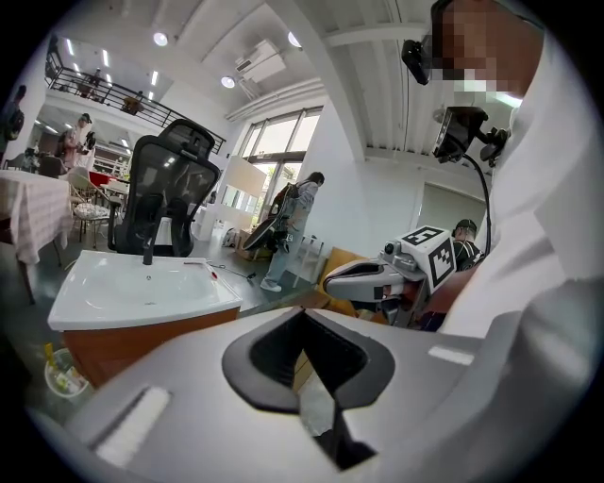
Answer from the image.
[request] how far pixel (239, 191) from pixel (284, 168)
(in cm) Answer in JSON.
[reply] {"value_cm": 158}
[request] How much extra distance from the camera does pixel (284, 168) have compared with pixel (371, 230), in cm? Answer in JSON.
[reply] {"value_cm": 163}
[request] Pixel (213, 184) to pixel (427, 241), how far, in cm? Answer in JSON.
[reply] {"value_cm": 108}
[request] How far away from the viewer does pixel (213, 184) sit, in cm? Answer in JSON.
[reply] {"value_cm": 83}
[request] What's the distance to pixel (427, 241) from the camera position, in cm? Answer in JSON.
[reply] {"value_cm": 16}
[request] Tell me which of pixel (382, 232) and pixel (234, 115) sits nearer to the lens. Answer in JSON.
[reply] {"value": "pixel (382, 232)"}
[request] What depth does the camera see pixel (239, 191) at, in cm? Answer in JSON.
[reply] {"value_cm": 313}
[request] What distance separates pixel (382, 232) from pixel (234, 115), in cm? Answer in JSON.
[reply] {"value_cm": 718}
